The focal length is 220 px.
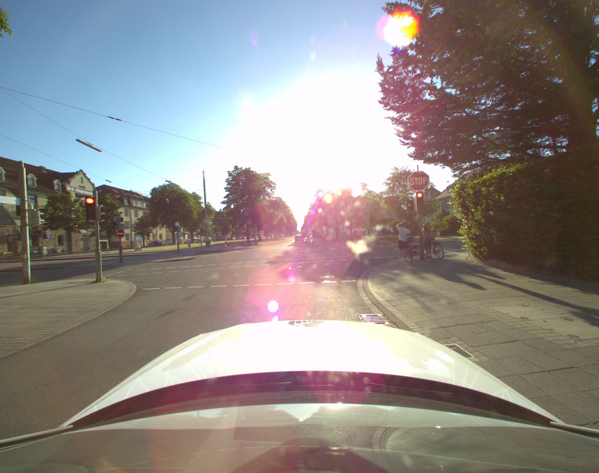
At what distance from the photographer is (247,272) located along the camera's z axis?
9582 millimetres

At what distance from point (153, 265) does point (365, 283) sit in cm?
1287

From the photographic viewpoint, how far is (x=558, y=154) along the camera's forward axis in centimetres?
487

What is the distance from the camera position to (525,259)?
614 cm

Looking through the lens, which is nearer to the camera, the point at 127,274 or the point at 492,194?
the point at 492,194

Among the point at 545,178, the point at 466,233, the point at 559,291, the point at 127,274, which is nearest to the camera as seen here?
the point at 559,291

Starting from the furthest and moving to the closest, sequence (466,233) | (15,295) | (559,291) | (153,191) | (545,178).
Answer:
1. (153,191)
2. (466,233)
3. (15,295)
4. (545,178)
5. (559,291)

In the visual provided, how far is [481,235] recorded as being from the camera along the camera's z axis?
293 inches

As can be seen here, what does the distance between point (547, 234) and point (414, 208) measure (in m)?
30.5

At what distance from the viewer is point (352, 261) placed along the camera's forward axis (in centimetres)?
1137

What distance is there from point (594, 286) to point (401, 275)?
3827 mm

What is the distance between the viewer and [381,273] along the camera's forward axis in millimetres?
7977

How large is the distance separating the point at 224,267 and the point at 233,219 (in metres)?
28.8

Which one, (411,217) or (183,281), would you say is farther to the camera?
(411,217)

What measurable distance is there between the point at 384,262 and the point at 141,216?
65.5 m

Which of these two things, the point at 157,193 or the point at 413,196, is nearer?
the point at 413,196

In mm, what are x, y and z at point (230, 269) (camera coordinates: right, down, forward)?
(-3415, 1579, 10400)

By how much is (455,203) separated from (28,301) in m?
13.5

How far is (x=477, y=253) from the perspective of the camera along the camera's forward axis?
26.0 feet

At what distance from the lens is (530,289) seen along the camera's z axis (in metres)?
4.74

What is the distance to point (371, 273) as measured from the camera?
8.13 meters

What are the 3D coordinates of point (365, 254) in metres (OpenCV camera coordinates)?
(3.93, 1.21, 14.32)

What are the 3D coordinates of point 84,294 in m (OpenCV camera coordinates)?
(-6.06, 1.61, 6.22)
